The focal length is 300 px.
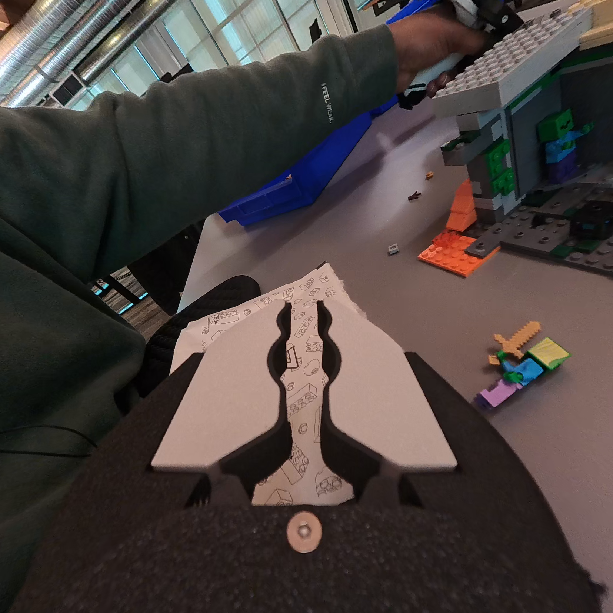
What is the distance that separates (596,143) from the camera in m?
0.199

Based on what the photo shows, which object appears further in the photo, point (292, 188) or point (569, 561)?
point (292, 188)

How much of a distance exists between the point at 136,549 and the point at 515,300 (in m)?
0.206

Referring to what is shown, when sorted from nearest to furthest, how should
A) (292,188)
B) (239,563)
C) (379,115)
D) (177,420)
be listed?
(239,563), (177,420), (292,188), (379,115)

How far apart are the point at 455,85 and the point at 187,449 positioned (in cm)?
24.0

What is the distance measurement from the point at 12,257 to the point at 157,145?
0.565 feet

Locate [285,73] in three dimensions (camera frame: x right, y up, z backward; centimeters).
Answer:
(-2.2, 24.5, -33.1)

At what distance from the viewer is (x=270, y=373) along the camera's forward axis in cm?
8.6

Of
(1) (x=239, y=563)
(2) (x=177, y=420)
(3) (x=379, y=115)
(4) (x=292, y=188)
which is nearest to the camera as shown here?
(1) (x=239, y=563)

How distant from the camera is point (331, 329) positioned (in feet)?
0.346

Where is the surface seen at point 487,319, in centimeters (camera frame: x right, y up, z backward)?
(10.9, -0.9, -17.9)

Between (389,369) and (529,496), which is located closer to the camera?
(529,496)

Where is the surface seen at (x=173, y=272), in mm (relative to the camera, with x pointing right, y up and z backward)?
(-628, 151, -1413)

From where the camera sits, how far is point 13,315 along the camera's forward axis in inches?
9.85

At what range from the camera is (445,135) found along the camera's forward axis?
0.387 m

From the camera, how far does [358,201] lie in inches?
15.38

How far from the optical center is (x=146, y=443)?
0.065m

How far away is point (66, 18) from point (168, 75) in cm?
146.9

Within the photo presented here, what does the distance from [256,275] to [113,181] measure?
0.597ft

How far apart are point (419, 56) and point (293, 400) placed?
0.396m

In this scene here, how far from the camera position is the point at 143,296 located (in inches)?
139.72

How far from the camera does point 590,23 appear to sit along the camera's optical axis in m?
0.168
